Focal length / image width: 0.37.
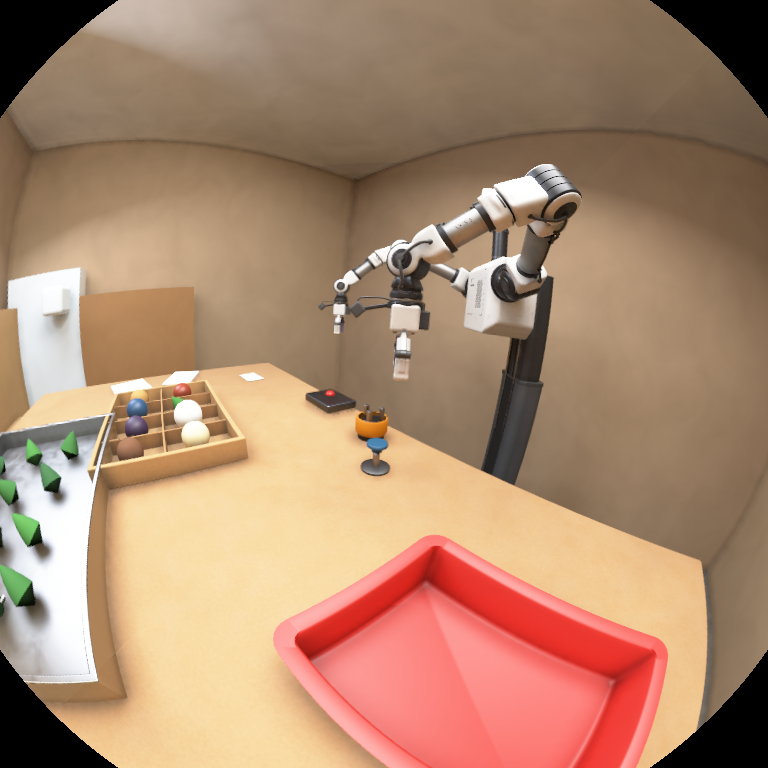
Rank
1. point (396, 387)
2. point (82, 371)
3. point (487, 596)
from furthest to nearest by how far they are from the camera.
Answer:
point (396, 387) > point (82, 371) > point (487, 596)

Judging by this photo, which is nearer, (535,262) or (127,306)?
(535,262)

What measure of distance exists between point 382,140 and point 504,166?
3.226 ft

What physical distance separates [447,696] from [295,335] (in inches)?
107.36

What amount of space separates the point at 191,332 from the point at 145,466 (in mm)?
1642

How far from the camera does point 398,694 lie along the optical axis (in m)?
0.162

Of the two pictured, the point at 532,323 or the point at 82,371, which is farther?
the point at 82,371

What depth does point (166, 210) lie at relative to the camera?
1423 millimetres

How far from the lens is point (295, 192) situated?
212.5 cm

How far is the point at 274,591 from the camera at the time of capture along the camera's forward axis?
0.288 m

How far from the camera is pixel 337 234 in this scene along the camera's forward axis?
2581mm

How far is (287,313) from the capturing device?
2.475m

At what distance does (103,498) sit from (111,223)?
2221 millimetres

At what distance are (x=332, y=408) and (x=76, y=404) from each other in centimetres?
110.2

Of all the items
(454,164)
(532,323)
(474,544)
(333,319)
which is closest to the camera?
(474,544)

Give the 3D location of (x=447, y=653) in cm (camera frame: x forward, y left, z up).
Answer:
(21.4, -7.4, -31.2)

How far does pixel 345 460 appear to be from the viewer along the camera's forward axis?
650mm

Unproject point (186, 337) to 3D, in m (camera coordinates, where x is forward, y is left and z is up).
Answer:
(1.662, 1.420, 0.334)

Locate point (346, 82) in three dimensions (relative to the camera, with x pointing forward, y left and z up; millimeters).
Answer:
(951, 219, 1762)

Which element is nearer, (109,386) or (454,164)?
(109,386)

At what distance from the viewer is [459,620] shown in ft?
0.854

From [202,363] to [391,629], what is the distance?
239.6 centimetres

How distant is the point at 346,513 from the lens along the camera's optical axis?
1.546 ft
